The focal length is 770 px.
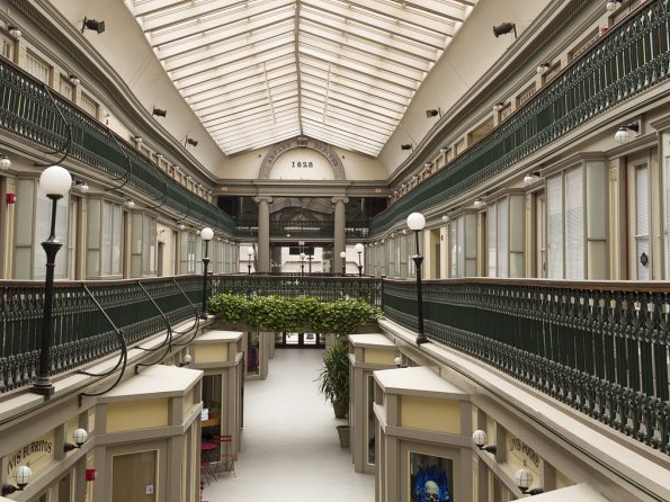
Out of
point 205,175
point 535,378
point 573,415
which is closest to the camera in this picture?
point 573,415

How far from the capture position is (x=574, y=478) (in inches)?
249

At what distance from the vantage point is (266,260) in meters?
41.0

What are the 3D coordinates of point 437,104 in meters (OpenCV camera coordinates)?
(3.31, -4.80, 25.06)

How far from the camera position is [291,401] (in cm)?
3101

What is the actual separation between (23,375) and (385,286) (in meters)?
14.3

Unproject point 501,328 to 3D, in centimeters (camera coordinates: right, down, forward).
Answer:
(191, 87, 921)

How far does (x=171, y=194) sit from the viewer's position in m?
26.3

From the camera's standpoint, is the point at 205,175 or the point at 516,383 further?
the point at 205,175

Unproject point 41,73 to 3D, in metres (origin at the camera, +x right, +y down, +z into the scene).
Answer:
(-5.97, -3.60, 15.10)

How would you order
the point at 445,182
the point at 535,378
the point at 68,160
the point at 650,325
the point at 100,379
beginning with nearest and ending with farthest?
the point at 650,325, the point at 535,378, the point at 100,379, the point at 68,160, the point at 445,182

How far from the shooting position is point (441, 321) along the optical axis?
13521mm

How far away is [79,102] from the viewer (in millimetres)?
17567

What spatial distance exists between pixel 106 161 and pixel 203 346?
535 centimetres

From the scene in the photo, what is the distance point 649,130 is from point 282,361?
3503 cm

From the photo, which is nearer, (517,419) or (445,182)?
(517,419)

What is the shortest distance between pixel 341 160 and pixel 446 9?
22910mm

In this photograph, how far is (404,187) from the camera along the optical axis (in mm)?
34910

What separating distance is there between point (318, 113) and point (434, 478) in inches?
1037

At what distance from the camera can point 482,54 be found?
757 inches

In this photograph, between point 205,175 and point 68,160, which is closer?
point 68,160

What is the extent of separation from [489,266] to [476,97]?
15.2ft

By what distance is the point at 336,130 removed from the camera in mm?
37998
